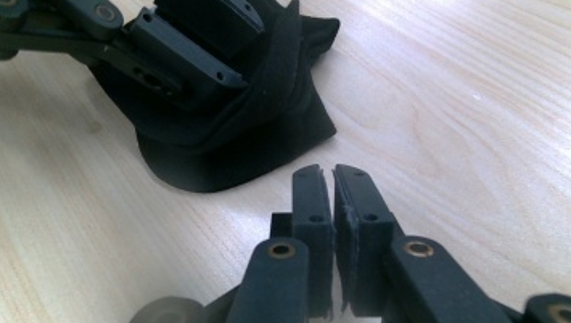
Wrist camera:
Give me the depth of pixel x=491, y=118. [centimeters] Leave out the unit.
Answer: 14.1
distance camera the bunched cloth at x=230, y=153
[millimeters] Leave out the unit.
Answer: 131
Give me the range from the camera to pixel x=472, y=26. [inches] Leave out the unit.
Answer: 6.9
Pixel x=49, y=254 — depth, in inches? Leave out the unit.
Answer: 4.6
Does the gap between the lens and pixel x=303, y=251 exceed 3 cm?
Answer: Yes
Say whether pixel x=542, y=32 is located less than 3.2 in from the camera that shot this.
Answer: No
